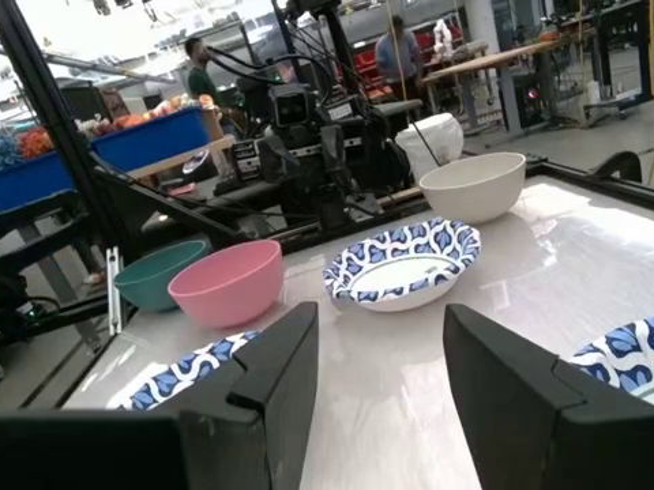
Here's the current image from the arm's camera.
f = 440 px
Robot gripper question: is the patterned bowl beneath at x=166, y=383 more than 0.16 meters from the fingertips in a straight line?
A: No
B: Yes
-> B
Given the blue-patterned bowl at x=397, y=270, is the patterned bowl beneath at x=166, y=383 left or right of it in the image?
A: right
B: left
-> B
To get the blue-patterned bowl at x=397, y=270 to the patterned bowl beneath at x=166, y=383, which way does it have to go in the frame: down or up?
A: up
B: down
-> B
